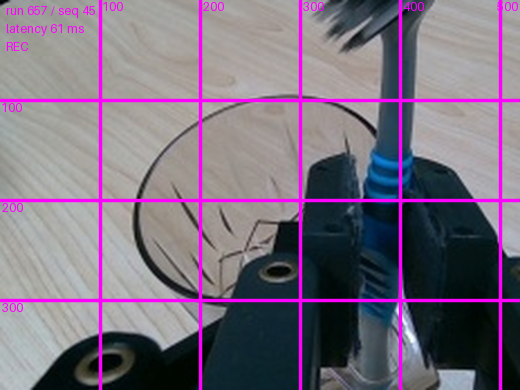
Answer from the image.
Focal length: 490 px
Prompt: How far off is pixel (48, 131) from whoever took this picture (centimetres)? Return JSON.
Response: {"answer_cm": 36.0}

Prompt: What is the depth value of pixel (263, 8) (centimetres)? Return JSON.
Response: {"answer_cm": 39.8}

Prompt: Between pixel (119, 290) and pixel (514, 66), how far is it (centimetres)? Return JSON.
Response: {"answer_cm": 26.8}

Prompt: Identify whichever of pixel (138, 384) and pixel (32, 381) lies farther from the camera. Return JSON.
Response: {"answer": "pixel (32, 381)"}

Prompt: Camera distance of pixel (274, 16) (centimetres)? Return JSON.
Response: {"answer_cm": 38.7}

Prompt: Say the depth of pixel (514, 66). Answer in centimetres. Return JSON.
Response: {"answer_cm": 29.0}

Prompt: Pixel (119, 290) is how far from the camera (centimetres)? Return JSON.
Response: {"answer_cm": 26.1}

